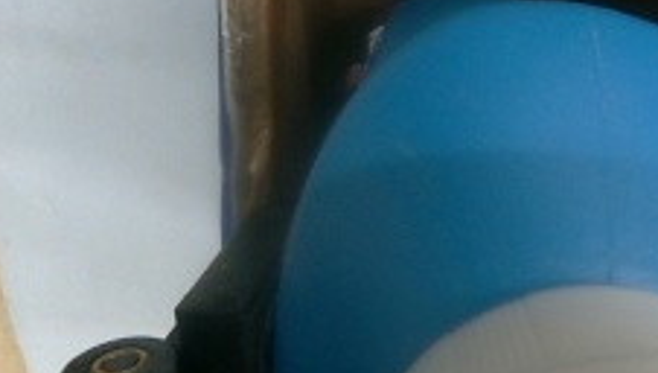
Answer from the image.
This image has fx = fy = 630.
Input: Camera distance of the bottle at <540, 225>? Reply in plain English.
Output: Roughly 2.5 inches.
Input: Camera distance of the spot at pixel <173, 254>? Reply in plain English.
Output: Roughly 11.2 inches.
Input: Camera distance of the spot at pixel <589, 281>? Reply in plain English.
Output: Roughly 2.4 inches.
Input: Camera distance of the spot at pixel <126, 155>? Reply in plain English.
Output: Roughly 10.8 inches.
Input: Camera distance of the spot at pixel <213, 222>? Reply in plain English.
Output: Roughly 10.9 inches.
